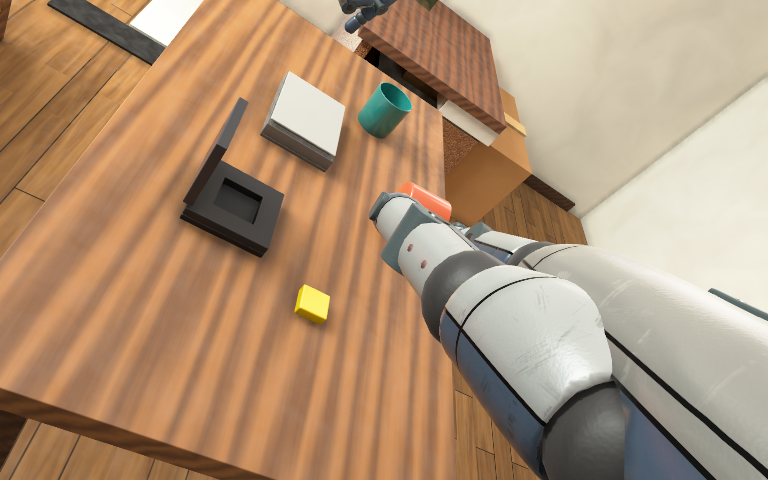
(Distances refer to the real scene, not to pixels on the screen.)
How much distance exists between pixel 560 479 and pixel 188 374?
70.7cm

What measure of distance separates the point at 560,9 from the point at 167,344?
2.93 meters

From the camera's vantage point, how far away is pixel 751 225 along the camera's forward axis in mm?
2840

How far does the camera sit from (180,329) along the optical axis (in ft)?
2.44

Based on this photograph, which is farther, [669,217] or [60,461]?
[669,217]

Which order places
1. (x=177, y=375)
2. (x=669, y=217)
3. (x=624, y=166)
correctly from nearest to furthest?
(x=177, y=375) < (x=669, y=217) < (x=624, y=166)

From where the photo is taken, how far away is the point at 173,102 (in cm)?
100.2

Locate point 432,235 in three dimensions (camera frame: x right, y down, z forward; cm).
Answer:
(1.2, -0.1, 13.5)

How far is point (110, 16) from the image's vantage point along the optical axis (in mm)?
2242

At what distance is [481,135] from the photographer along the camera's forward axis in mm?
2537

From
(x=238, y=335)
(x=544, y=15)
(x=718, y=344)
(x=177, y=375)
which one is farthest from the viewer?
(x=544, y=15)

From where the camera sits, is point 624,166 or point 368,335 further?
point 624,166

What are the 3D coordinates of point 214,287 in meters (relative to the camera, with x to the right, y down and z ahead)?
(-0.248, 0.070, 0.817)

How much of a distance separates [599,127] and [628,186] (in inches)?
20.32

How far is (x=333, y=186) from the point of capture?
1.14 meters

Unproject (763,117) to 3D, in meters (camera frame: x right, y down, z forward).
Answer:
(2.095, -0.676, 3.082)

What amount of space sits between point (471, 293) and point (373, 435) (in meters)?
0.78

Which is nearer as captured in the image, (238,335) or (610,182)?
(238,335)

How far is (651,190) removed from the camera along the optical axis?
139.25 inches

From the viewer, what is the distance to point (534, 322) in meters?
0.09

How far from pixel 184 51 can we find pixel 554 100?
271.2 centimetres

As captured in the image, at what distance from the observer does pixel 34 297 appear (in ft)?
2.16

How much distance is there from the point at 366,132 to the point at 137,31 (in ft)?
4.84
